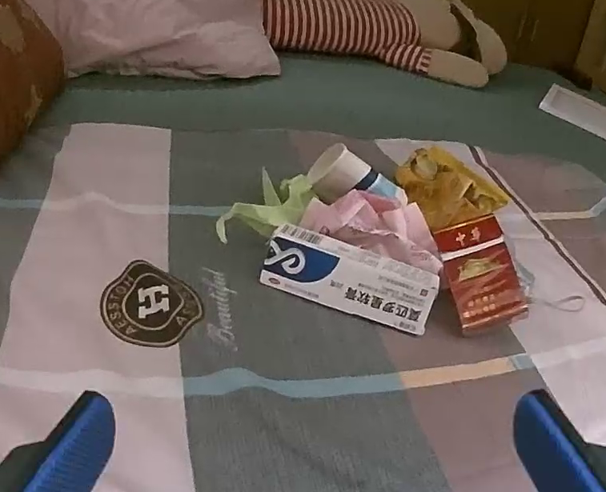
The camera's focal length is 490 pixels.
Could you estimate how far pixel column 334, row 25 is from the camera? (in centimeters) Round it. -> 101 cm or so.
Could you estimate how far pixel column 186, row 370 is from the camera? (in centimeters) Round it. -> 31 cm or so.
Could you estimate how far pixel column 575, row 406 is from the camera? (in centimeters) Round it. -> 33 cm or so.
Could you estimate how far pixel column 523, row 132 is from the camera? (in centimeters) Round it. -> 86 cm or so.
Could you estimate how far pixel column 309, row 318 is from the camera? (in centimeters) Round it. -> 37 cm or so.
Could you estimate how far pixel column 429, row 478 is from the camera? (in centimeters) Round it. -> 27 cm or so.
